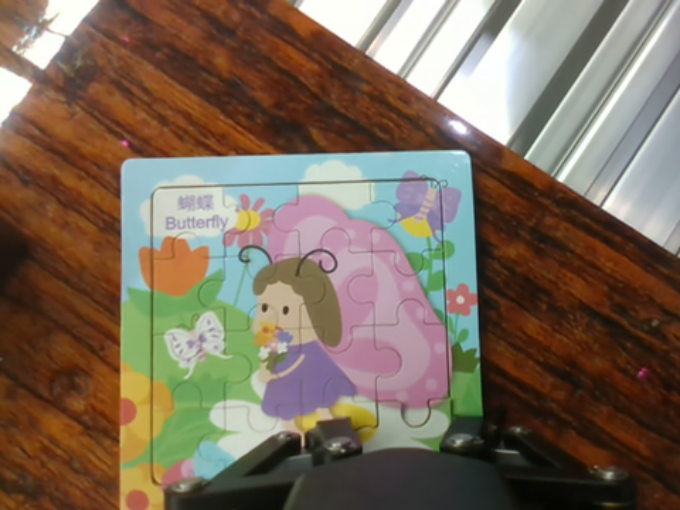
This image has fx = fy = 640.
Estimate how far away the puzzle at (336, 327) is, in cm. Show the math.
Actual size: about 14.7 cm
Endpoints: (122, 334), (476, 324)
Apparent size = sqrt((476 - 122)^2 + (334 - 324)^2) = 354 px
Distance from the camera = focal length * actual size / apparent size = 640 * 14.7 / 354 = 26.6 cm
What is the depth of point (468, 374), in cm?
26.7
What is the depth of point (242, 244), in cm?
27.0
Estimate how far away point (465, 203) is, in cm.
27.4
